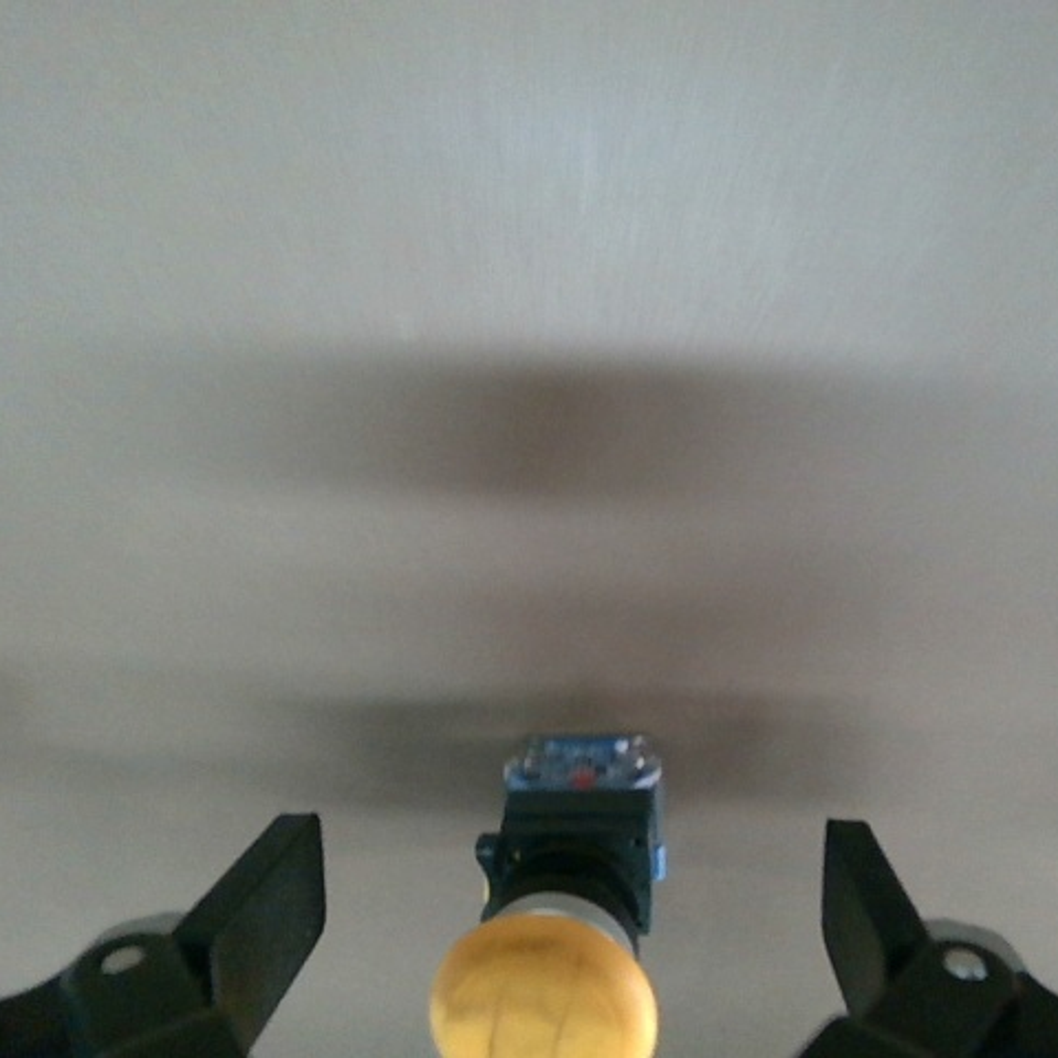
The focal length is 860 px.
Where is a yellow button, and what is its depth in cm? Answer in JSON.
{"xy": [532, 986], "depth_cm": 13.4}
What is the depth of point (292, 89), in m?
0.172
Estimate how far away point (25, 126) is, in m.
0.173
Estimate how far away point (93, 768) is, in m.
0.207
